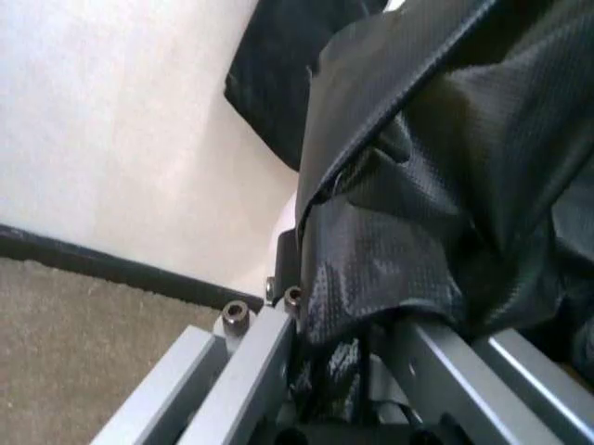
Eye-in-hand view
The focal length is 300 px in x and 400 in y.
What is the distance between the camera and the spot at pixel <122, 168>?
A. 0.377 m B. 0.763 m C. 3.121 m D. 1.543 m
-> A.
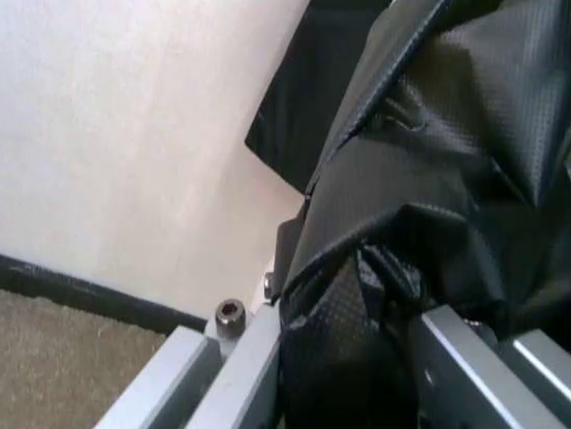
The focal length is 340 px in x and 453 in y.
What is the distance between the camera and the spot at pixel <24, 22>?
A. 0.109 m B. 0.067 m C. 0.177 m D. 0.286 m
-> D.
